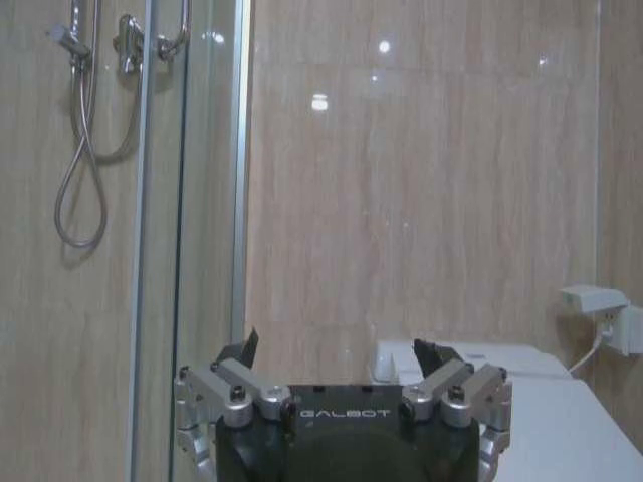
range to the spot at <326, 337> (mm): 921
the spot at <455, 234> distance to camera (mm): 961
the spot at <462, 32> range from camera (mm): 1001
